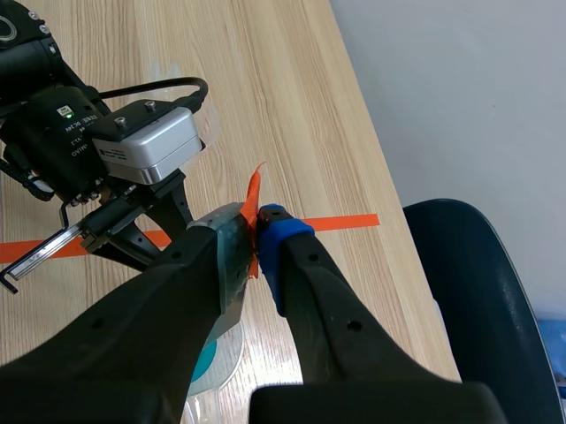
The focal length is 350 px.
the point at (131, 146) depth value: 18.8 cm.
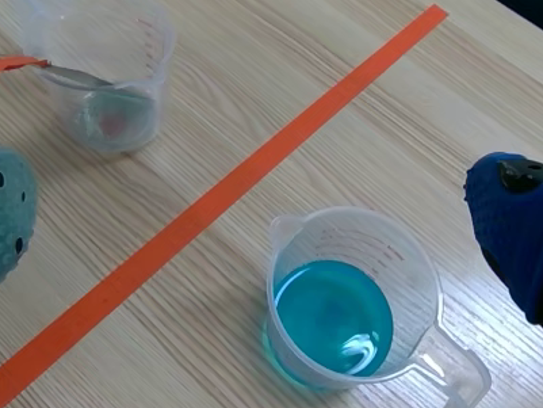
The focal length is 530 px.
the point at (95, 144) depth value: 38.1 cm.
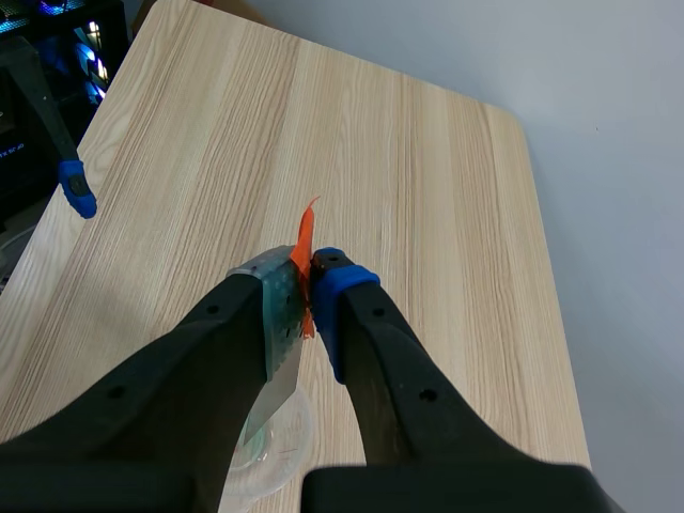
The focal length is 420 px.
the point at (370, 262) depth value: 48.8 cm.
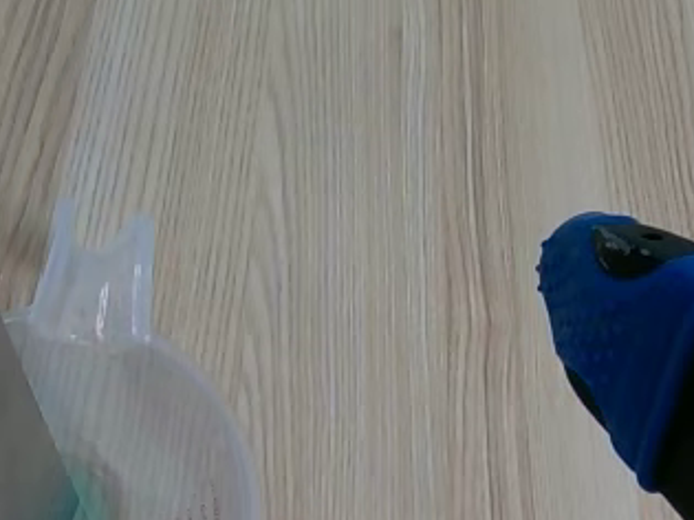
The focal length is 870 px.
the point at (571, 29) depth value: 45.9 cm.
